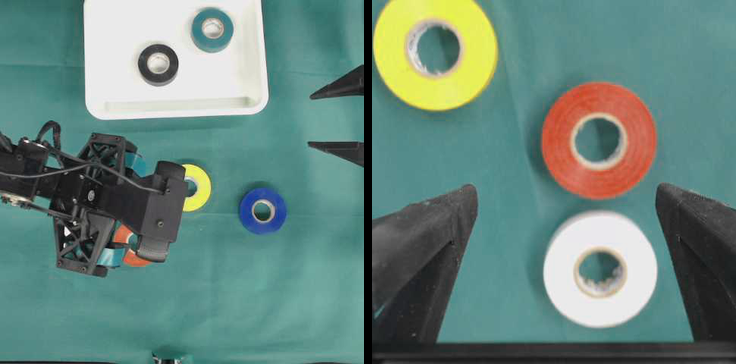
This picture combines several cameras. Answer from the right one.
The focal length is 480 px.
need distance the orange roll at (x=599, y=140) to the white tape roll at (x=601, y=268)
I need it in m. Number only.
=> 0.092
Find out if the orange roll at (x=599, y=140) is farther than 0.2 metres from the camera
True or false?
=> true
i need the depth for the surface at (x=519, y=90)
I need it in m. Number only.
=> 0.323
What distance separates the surface at (x=610, y=336) from the surface at (x=519, y=90)? I need it in m. Number only.
=> 0.190
I'm wondering how far the surface at (x=623, y=108) is from the surface at (x=493, y=255). I need it in m. Number only.
=> 0.137
The surface at (x=623, y=108): more than 0.2 metres from the lens or not? True or false?
=> true
What distance is there between the surface at (x=489, y=281) and the surface at (x=440, y=41)? I need it in m. Number only.
=> 0.169
Please tell me the depth of the white tape roll at (x=601, y=268) as seen from the camera. I need it in m. Number only.
=> 0.345
